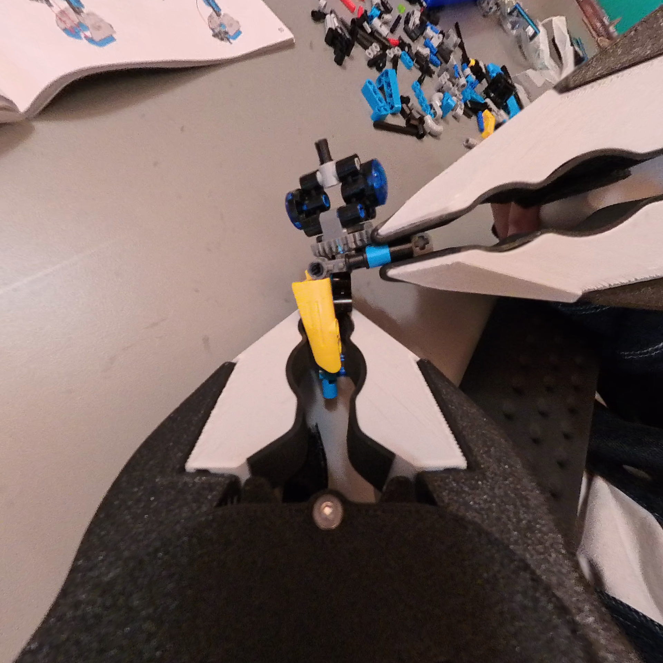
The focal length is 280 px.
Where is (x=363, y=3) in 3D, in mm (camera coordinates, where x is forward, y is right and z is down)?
(261, 30, -307)

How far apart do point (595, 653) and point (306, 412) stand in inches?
4.60

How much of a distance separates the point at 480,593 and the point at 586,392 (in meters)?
0.244

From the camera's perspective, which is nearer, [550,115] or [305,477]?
[550,115]

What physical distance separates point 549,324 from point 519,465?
0.710 feet

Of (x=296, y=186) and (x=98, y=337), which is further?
(x=296, y=186)

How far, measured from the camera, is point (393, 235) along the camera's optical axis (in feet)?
0.308

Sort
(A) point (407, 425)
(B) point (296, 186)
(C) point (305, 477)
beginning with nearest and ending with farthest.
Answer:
(A) point (407, 425), (C) point (305, 477), (B) point (296, 186)

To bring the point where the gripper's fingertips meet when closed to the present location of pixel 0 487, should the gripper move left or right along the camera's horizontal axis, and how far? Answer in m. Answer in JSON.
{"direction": "left", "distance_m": 0.110}

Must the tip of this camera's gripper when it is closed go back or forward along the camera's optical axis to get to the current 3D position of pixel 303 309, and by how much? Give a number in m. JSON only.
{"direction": "back", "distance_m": 0.042}

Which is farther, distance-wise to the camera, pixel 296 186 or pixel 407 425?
pixel 296 186

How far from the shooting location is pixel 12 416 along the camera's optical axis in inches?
3.85

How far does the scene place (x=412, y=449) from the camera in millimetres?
67

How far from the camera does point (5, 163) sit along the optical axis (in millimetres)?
114

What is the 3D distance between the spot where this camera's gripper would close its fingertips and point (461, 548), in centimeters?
11.9

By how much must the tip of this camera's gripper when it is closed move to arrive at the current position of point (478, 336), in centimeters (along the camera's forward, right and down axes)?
(6.7, 11.6, 1.8)

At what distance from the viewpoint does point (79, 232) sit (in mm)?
120

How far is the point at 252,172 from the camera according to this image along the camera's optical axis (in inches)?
6.49

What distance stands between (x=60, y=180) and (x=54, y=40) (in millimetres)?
60

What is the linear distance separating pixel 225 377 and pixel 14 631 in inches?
4.04

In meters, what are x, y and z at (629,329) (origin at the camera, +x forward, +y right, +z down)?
(0.222, 0.237, -0.001)

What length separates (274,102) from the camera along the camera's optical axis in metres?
0.185

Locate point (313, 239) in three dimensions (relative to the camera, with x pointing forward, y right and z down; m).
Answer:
(0.173, -0.011, -0.057)

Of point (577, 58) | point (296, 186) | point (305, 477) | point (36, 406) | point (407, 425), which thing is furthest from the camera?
point (577, 58)

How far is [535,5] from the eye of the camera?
0.521 meters

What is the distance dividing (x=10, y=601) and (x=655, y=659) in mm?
288

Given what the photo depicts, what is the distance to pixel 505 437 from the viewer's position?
0.069m
